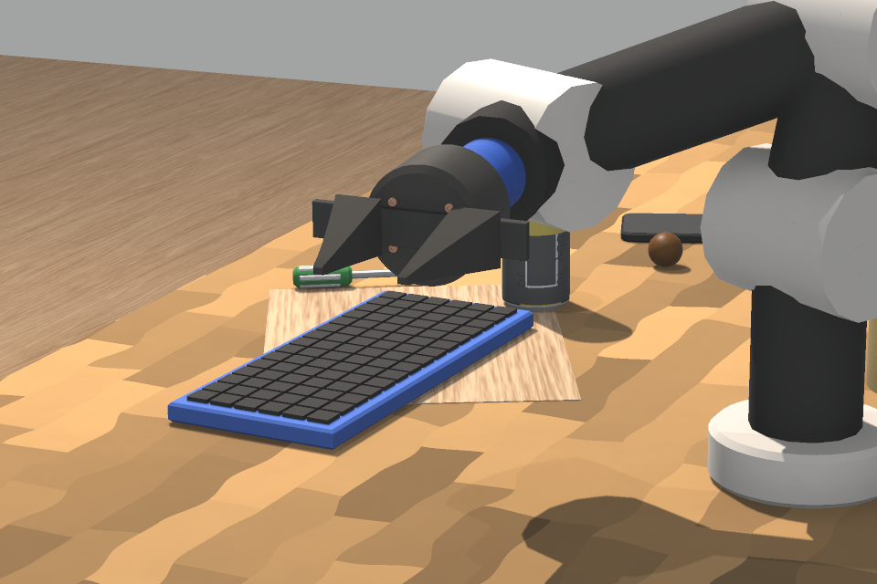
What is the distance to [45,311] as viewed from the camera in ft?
15.74

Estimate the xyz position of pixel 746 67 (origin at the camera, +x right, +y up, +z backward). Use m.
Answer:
(0.185, 0.135, -1.471)

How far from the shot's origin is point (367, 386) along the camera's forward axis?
1676 millimetres

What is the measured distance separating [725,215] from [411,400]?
11.79 inches

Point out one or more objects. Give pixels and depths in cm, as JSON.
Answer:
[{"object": "keyboard", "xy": [351, 369], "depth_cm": 171.3}, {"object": "screwdriver", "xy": [333, 278], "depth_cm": 196.0}]

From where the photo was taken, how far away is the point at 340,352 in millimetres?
1749

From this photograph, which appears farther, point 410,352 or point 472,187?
point 410,352

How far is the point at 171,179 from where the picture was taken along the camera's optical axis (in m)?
5.83

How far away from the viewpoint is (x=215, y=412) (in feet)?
5.38

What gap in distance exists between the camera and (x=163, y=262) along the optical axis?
16.831 feet

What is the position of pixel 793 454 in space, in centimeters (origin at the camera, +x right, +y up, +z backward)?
(21.6, -9.9, -149.0)

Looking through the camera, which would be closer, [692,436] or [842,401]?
[842,401]

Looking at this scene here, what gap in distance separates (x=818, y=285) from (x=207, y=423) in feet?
1.44

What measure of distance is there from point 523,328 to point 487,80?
0.36 meters

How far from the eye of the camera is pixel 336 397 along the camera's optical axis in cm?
165.7

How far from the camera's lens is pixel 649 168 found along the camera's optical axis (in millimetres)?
2350

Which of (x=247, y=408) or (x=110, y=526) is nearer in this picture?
(x=110, y=526)

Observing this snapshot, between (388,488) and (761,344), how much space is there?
25.0 centimetres
